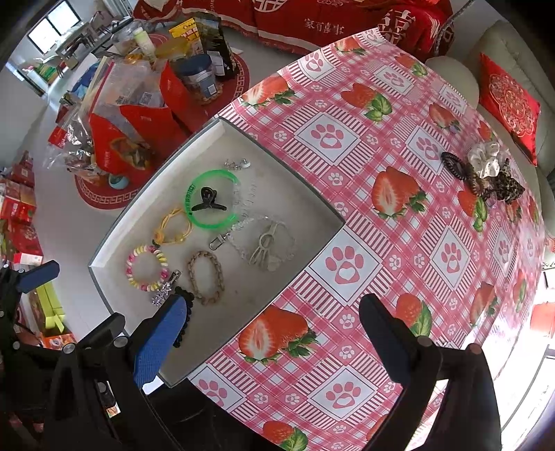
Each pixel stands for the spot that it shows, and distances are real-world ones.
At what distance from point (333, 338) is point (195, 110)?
556 millimetres

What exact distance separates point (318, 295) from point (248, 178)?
0.166 m

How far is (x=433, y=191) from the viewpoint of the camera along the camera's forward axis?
24.8cm

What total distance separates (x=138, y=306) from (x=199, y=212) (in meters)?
0.158

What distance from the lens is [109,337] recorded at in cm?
10.5

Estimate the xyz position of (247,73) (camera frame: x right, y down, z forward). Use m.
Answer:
(-0.083, -0.542, 0.554)

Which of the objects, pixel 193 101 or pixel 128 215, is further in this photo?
pixel 193 101

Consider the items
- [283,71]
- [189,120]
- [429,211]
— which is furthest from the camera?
[189,120]

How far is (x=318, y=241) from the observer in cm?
24.4

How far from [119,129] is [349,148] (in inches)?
20.88

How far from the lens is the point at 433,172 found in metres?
0.252

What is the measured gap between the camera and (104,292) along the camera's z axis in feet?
0.748

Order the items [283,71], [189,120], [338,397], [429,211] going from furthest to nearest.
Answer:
[189,120] > [283,71] > [429,211] > [338,397]

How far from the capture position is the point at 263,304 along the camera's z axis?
22.4 cm

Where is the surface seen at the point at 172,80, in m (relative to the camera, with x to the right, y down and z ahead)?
(-0.238, -0.375, 0.369)

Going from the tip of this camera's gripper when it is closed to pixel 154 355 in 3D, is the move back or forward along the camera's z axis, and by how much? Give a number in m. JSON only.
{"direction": "back", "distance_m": 0.057}

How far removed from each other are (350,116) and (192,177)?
0.827 feet

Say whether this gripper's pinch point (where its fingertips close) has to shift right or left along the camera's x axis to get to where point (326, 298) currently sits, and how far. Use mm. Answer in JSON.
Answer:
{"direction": "right", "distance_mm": 63}

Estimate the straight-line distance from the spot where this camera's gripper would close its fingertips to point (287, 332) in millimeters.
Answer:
131

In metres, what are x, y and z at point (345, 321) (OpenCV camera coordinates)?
(0.087, 0.101, 0.231)

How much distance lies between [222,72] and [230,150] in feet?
1.562

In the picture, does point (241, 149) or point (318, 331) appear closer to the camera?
point (318, 331)

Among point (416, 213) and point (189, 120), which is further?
point (189, 120)

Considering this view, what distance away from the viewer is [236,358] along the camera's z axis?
9.22 inches

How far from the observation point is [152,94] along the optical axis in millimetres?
412

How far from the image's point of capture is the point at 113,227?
0.235 metres

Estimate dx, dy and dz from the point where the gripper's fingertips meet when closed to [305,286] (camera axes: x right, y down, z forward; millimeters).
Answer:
(37, 21, 113)
